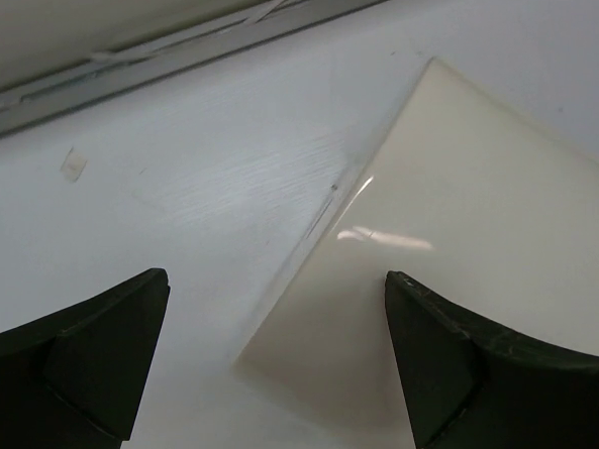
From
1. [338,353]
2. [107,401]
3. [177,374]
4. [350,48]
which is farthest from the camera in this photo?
[350,48]

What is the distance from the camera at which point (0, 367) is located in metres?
0.064

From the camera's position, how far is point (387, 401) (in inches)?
6.33

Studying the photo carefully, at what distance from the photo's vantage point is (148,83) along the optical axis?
1.341 ft

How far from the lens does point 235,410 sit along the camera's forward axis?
0.381 m

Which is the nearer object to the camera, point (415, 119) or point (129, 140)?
point (415, 119)

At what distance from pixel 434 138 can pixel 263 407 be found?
0.320 meters

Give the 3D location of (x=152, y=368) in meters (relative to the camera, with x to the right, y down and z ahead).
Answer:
(-0.144, 0.141, 0.378)

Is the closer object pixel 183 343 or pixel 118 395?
pixel 118 395

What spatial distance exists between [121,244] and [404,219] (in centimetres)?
31.7

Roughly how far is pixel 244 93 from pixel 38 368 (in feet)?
1.235

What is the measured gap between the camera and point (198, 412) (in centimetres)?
37.8

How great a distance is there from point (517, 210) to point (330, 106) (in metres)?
0.288

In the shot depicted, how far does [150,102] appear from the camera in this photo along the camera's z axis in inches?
15.88

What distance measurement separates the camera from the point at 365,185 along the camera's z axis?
0.160 meters

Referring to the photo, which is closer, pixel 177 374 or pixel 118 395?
pixel 118 395

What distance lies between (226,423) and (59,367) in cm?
34.2

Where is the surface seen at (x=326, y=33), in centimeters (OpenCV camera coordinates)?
(2.9, -20.4, 42.8)

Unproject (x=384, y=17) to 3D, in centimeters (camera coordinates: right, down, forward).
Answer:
(9.2, -22.4, 43.5)

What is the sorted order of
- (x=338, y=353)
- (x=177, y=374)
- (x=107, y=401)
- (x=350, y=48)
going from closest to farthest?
1. (x=107, y=401)
2. (x=338, y=353)
3. (x=177, y=374)
4. (x=350, y=48)

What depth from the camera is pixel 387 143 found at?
16.4cm

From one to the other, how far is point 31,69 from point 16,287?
8.60 inches

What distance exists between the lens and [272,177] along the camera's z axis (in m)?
0.406
